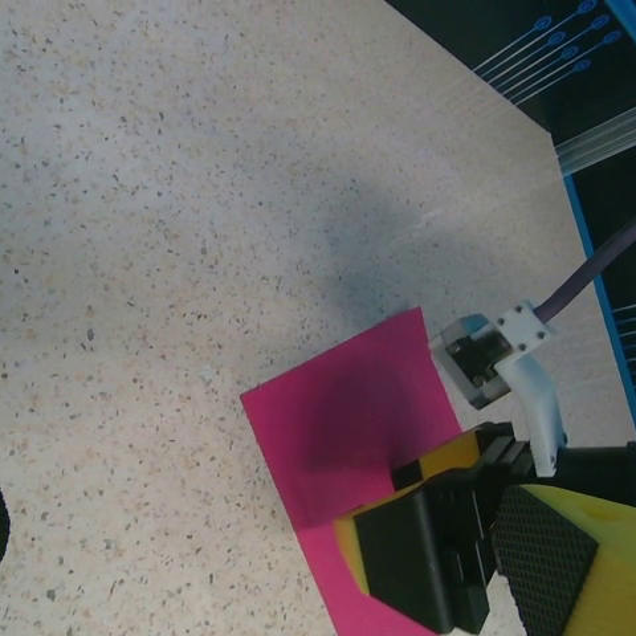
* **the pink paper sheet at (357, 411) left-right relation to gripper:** Right
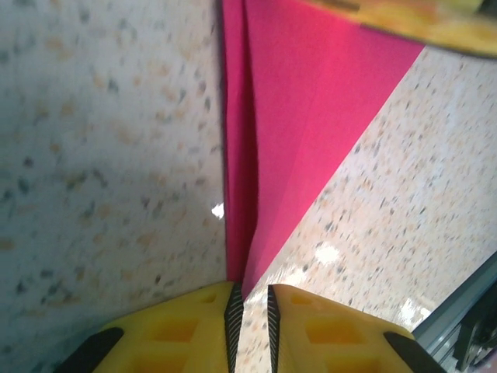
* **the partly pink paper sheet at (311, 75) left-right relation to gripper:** Right
